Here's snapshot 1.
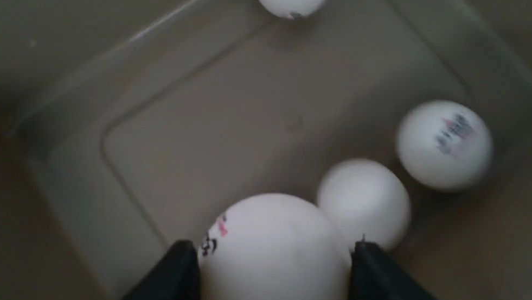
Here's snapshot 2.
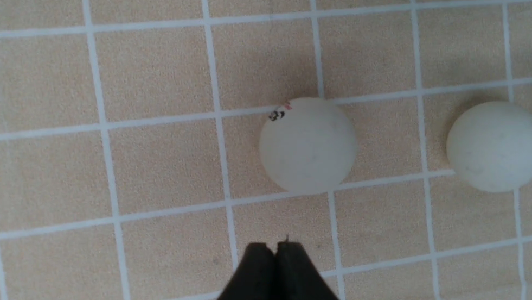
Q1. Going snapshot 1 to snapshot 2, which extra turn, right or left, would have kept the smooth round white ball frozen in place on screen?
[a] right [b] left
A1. [b]

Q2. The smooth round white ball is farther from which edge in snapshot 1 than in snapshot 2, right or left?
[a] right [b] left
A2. [b]

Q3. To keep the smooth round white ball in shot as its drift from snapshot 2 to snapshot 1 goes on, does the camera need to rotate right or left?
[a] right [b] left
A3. [a]

